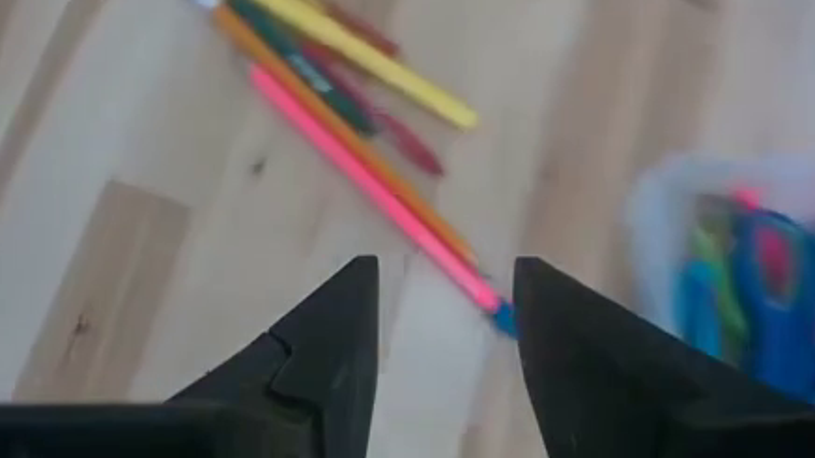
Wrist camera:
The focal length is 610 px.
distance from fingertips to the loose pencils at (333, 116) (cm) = 17
